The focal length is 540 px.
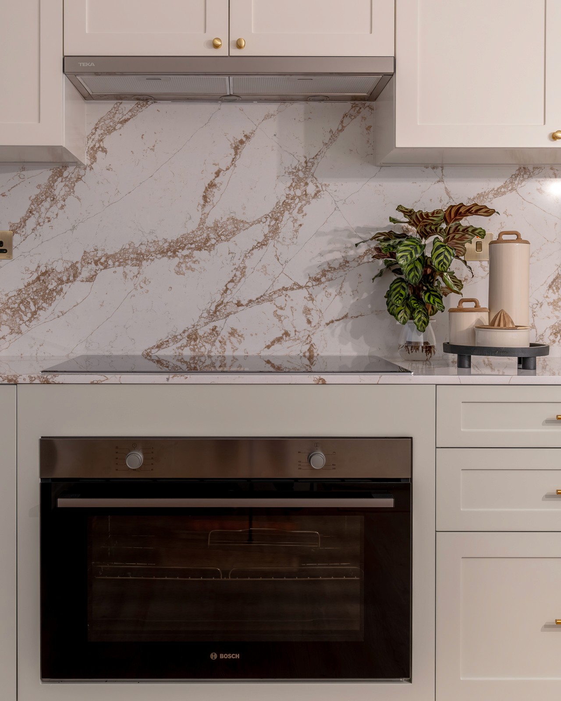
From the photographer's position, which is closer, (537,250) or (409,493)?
(409,493)

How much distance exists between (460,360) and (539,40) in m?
0.96

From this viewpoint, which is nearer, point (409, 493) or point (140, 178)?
point (409, 493)

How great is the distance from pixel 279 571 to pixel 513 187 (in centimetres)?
150

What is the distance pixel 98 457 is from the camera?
1.39m

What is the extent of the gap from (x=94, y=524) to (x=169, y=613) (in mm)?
301

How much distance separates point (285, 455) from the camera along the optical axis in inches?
54.9

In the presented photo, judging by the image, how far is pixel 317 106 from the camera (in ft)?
6.22

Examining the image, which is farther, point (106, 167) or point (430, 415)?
point (106, 167)

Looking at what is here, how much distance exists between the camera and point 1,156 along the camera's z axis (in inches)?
70.5

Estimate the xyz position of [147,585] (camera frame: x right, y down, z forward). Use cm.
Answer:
(-35, 61, 141)

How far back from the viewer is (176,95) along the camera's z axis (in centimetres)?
184

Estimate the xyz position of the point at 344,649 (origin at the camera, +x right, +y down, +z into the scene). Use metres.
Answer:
(0.16, 0.77, 1.40)

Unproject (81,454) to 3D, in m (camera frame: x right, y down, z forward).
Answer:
(-0.51, 0.27, 1.40)

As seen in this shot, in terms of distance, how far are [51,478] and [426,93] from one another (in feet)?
4.90

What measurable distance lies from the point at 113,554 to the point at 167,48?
4.62 feet

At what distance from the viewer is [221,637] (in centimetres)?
140

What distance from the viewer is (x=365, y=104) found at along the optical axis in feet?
6.21

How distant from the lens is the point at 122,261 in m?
1.90

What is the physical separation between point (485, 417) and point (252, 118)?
126 cm

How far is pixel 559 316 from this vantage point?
76.5 inches
